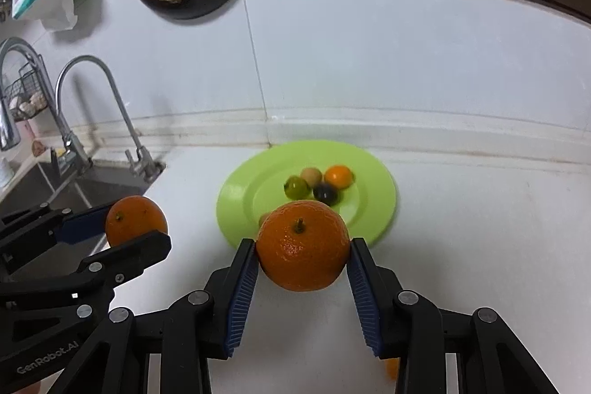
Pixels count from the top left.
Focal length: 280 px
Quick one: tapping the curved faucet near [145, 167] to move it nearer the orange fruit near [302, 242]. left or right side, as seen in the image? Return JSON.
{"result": "left"}

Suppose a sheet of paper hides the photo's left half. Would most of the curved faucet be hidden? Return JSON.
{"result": "yes"}

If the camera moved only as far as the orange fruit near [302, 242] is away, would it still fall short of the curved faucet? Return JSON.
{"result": "yes"}

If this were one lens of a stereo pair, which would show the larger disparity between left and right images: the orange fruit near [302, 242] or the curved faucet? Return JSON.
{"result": "the orange fruit"}

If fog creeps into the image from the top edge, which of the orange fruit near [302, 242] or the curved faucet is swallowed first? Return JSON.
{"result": "the curved faucet"}

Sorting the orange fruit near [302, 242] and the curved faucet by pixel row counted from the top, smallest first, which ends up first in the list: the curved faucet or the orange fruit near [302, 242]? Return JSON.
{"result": "the curved faucet"}

